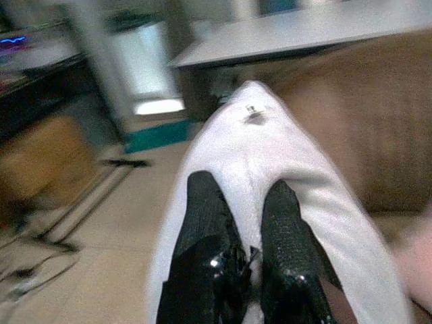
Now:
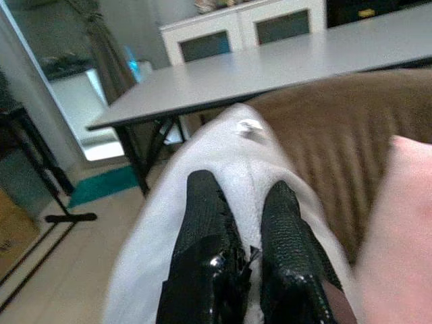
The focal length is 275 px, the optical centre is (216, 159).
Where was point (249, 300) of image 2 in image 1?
on the gripper
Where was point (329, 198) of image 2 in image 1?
[411, 145]
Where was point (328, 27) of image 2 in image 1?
out of view
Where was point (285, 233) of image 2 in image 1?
on the gripper
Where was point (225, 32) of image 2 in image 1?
out of view
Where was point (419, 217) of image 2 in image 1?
out of view
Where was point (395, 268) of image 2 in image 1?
out of view
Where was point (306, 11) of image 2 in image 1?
out of view
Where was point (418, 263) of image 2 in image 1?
out of view
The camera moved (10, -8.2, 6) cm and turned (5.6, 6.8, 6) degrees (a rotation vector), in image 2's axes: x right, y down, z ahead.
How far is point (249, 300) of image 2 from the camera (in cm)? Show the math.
Match in image 1: it moves with the camera, so can't triangulate
Estimated depth ≈ 6.4 cm
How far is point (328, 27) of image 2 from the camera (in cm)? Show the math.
Match in image 1: out of view, so can't triangulate
Estimated depth ≈ 109.8 cm
